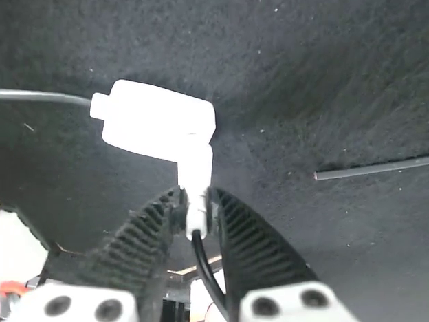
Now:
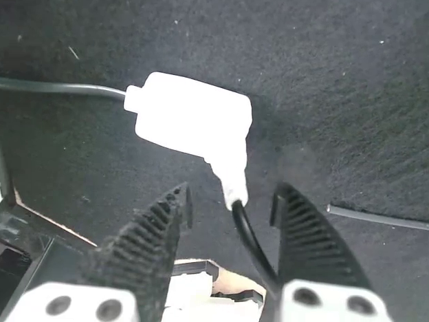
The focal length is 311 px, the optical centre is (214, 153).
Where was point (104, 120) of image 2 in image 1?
[83, 167]
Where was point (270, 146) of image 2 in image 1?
[230, 139]
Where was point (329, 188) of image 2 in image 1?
[308, 156]
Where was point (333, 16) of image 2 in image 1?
[216, 7]
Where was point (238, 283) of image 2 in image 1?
hidden
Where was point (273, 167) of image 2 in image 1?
[243, 156]
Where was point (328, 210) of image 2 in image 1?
[316, 178]
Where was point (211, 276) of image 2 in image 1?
hidden
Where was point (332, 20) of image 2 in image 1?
[217, 11]
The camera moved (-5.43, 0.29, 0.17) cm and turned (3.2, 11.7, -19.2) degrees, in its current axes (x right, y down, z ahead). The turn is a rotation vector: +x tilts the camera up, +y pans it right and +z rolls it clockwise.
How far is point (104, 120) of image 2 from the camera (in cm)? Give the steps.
In image 1: (83, 167)
Lens distortion: small
Corrected for the turn = (83, 167) rotated by (-3.2, -11.7, 19.2) degrees = (1, 126)
Parallax in x = 1 - 104 = -103 px
Pixels from centre = 1 - 214 = -213 px
Depth = (focal length · move right - pixels from centre · move ahead) / parallax = (311 · (-5.43) - (-213) · 0.17) / (-103) = (-1688.73 - (-36.21)) / (-103) = -1652.52 / (-103) = 16.0 cm
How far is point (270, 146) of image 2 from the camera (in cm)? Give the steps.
In image 1: (230, 139)
Lens distortion: small
Corrected for the turn = (230, 139) rotated by (-3.2, -11.7, 19.2) degrees = (168, 152)
Parallax in x = 168 - 270 = -102 px
Pixels from centre = 168 - 214 = -46 px
Depth = (focal length · move right - pixels from centre · move ahead) / parallax = (311 · (-5.43) - (-46) · 0.17) / (-102) = (-1688.73 - (-7.82)) / (-102) = -1680.91 / (-102) = 16.5 cm
